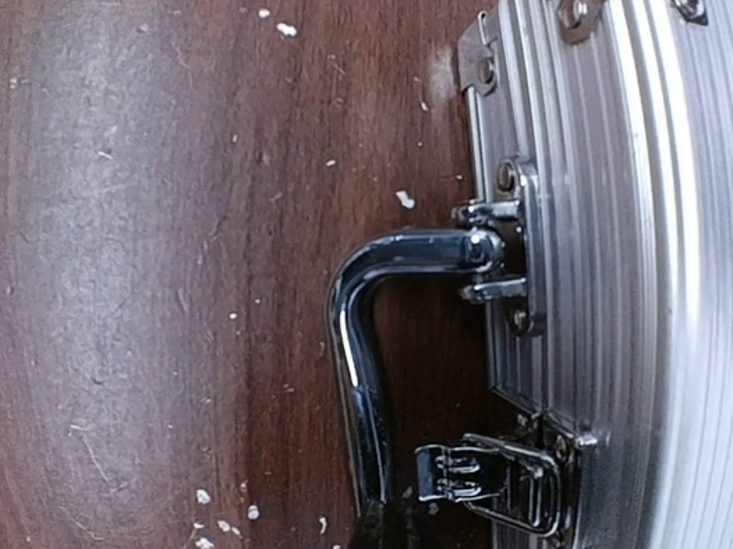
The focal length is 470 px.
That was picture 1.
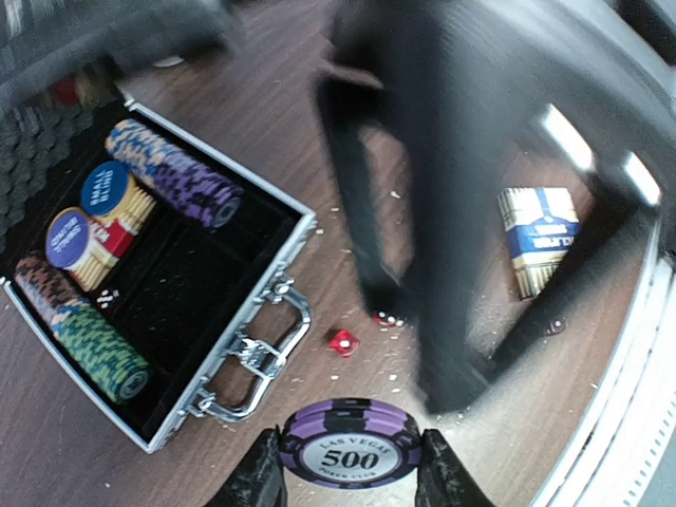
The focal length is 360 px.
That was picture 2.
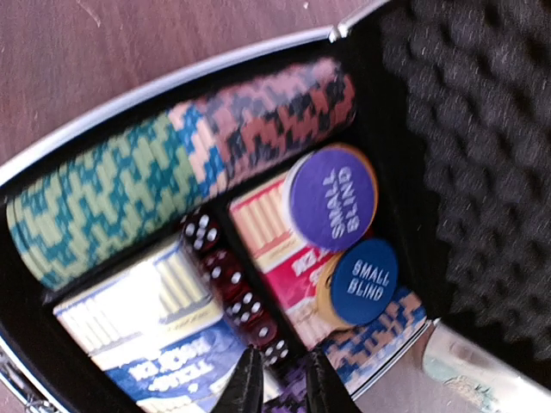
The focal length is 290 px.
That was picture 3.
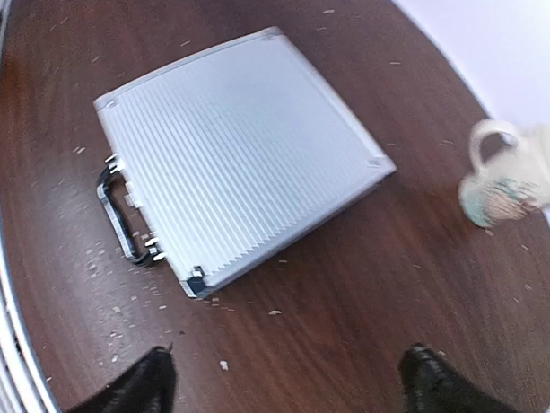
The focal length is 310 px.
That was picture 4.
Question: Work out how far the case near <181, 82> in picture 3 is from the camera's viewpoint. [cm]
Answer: ~10.1 centimetres

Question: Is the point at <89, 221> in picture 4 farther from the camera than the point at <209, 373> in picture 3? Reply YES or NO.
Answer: YES

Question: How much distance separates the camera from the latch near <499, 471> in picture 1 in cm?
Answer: ~9.0 centimetres

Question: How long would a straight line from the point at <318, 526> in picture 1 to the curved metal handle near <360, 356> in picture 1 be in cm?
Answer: ~5.0 centimetres

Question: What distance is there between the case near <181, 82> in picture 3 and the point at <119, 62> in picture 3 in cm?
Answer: ~4.8 centimetres

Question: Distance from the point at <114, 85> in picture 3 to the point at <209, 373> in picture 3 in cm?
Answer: ~13.9 centimetres

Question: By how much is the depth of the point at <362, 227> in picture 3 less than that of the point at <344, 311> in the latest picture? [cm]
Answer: 14.4 centimetres

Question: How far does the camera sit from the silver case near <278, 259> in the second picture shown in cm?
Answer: ~23.0 centimetres

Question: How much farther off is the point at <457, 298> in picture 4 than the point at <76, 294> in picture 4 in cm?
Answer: ~5.6 centimetres

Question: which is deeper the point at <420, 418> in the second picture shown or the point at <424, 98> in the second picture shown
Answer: the point at <420, 418> in the second picture shown

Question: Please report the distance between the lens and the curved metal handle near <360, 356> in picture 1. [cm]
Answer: ~10.2 centimetres

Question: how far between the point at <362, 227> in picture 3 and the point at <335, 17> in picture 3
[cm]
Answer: ~14.2 centimetres

